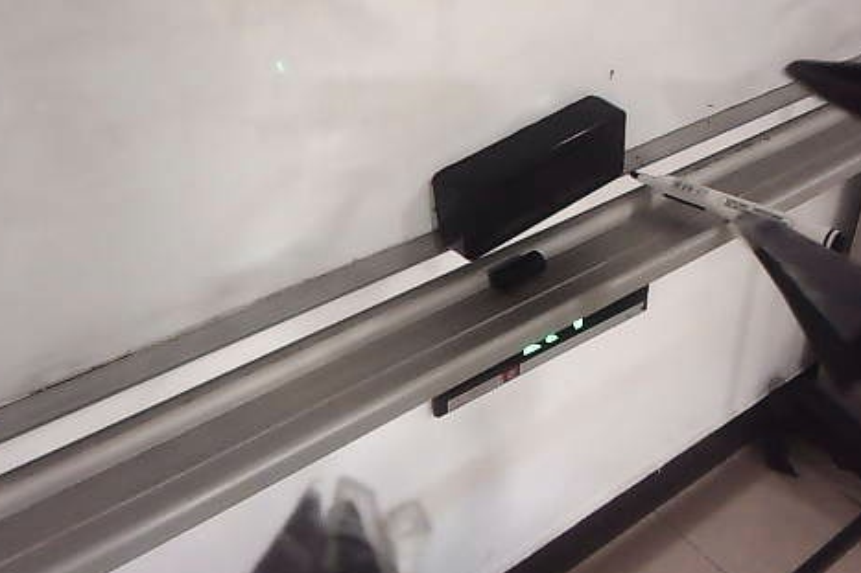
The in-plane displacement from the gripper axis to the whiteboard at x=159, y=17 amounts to 3.7 in left and 1.0 in down.
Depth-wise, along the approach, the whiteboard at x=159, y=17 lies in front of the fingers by 10.6 in.
